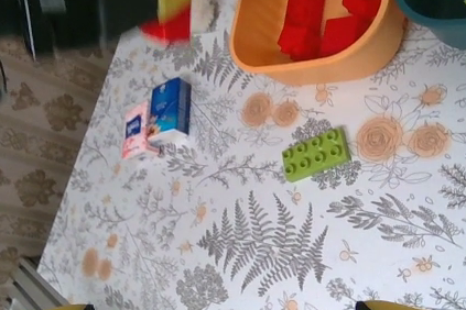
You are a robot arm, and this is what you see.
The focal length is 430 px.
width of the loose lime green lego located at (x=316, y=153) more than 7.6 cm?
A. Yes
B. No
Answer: B
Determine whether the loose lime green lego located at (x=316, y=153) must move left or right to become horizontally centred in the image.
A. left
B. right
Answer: A
